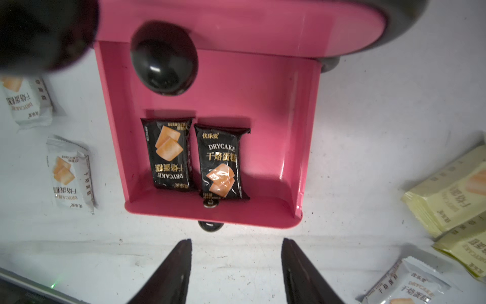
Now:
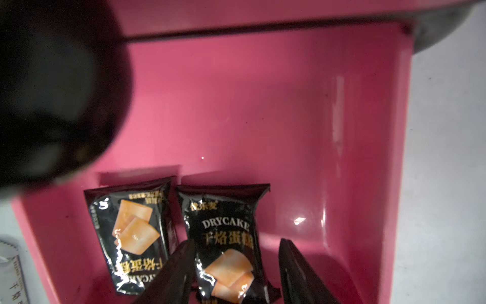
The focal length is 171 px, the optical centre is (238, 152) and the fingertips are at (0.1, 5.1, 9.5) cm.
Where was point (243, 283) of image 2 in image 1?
[228, 184]
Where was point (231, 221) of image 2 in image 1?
[225, 146]
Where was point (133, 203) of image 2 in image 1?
[169, 128]
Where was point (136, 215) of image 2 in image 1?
[170, 136]
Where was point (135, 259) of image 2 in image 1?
[166, 163]
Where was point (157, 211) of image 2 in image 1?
[183, 135]
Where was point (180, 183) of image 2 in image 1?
[197, 122]
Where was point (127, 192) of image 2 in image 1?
[167, 121]
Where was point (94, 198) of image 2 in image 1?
[147, 123]
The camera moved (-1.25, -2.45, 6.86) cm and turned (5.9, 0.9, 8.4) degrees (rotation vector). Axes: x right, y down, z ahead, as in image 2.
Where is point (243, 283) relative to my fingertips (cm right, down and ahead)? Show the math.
Match in image 1: (228, 184)
Lens distortion: small
Without the rotation = (228, 184) rotated by (-5.9, -0.9, -8.4) degrees = (231, 204)
Shift in y = 204 - 283 = -79 px
Pixels from centre = 204 - 152 = 52 px
Depth = (focal length * move down - pixels from centre * move ahead) / shift = (171 * (-2.45) - 52 * 6.86) / (-79) = (-418.95 - 356.72) / (-79) = -775.67 / (-79) = 9.8 cm
Right of the camera ≈ 0.3 cm
Down from the camera ≈ 7.0 cm
Offset = (right, down, depth) - fingertips = (0.3, 7.0, 9.8) - (0.1, 5.1, 9.5) = (0.2, 1.9, 0.3) cm
Would closing now pinch that exact spot? no
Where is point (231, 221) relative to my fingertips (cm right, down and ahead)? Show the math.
Match in image 1: (225, 146)
Lens distortion: small, but non-square pixels can throw off triangulation
Depth by eye ≈ 9.6 cm
Right of the camera ≈ -0.4 cm
Down from the camera ≈ 3.6 cm
Offset = (right, down, depth) - fingertips = (-0.4, 3.6, 9.6) - (0.1, 5.1, 9.5) = (-0.5, -1.5, 0.1) cm
Would closing now pinch that exact spot? maybe
